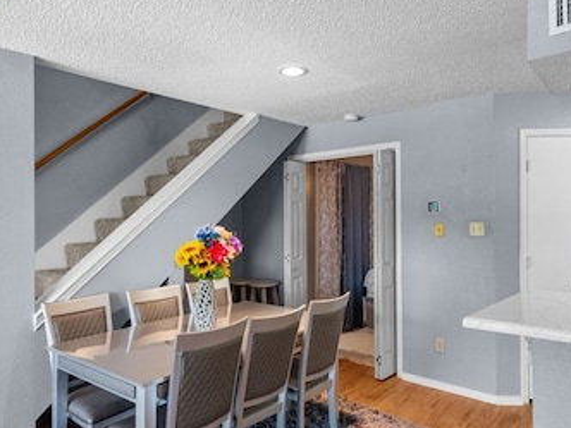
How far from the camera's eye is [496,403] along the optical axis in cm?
329

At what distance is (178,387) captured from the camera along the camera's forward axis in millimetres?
1805

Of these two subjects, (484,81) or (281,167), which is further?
(281,167)

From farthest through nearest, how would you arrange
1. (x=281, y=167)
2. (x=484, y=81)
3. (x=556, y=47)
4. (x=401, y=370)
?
(x=281, y=167)
(x=401, y=370)
(x=484, y=81)
(x=556, y=47)

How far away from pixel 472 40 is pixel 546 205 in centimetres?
154

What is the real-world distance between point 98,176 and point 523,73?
3.40 meters

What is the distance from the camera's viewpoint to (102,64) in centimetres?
273

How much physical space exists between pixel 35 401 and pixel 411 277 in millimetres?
2806

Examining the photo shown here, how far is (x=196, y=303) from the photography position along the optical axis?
8.73 feet

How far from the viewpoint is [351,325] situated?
5372mm

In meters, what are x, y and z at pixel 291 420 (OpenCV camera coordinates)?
(0.04, 1.36, 2.96)

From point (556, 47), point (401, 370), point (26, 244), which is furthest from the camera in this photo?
point (401, 370)

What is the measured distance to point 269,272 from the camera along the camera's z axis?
5.04 m

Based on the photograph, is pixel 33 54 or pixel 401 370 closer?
pixel 33 54

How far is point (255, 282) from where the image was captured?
4.84m

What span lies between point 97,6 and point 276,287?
3.44 m

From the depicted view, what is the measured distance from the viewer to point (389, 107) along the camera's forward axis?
3.75 m

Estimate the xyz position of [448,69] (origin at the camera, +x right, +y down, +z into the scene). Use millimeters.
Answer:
(1013, -898, 2806)

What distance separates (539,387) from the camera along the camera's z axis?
67.7 inches

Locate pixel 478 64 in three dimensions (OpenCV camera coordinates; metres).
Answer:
(1.16, -0.89, 2.69)

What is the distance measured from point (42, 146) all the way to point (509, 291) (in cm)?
377

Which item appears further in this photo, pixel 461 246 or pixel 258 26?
pixel 461 246

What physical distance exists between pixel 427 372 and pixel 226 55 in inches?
113
